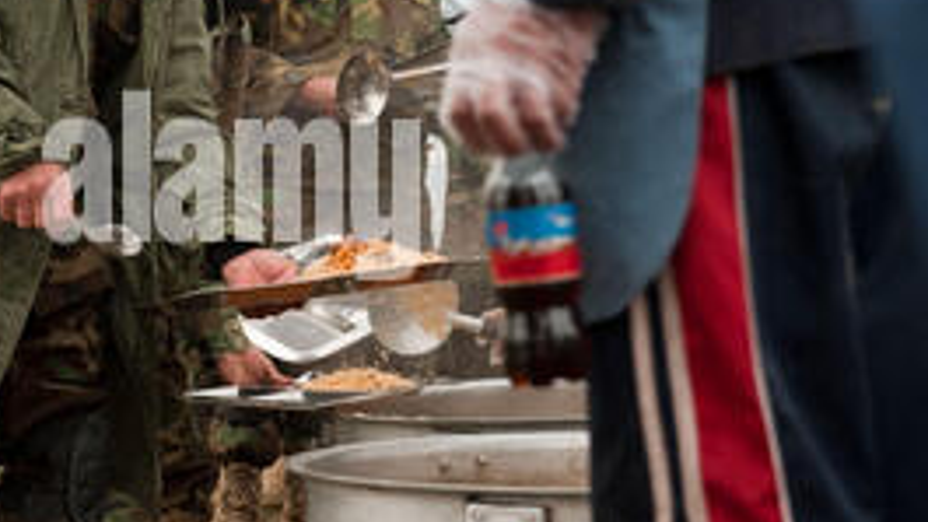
What's the depth of the large metal pot @ [446, 513] in this frame in centimeters? Return JSON.
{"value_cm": 373}
I want to know how far the food tray @ [316, 289] is from the camouflage trousers @ [29, 481]. [centimeters] Return JSON.
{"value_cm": 65}
Which object lies further away from the lens, the camouflage trousers @ [29, 481] or point [372, 162]? Return JSON.
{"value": "point [372, 162]"}
If I'm looking through this camera, how far away is the food tray @ [316, 289] in centimeters? Return JSON.
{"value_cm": 451}
Quick one: depth of point [786, 243] in centimeters? Return JSON.
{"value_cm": 291}
